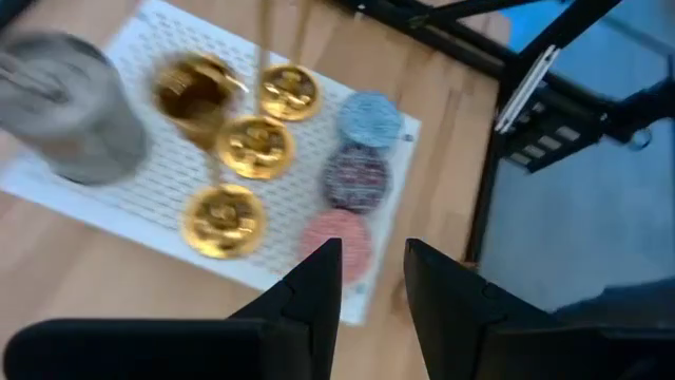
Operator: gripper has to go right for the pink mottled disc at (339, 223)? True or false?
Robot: false
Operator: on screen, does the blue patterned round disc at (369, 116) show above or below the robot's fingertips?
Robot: In the image, the blue patterned round disc at (369, 116) is above the robot's fingertips.
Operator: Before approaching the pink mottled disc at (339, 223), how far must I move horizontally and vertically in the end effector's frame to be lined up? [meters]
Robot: It's 0.012m left and 0.066m down.
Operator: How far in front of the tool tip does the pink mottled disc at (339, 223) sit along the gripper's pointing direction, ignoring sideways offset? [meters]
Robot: I'd say 0.165m.
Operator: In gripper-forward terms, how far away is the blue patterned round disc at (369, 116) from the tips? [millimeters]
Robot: About 240mm.
